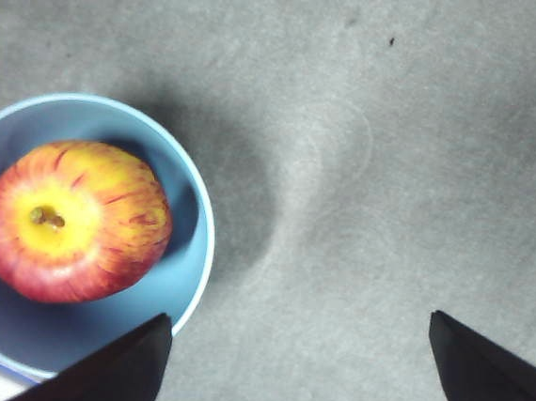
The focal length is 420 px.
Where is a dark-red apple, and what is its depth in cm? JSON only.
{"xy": [77, 220], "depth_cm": 17.1}
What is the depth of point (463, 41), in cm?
23.4
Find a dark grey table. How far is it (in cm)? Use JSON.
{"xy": [415, 141], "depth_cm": 23.5}
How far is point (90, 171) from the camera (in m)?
0.170
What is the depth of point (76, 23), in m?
0.232
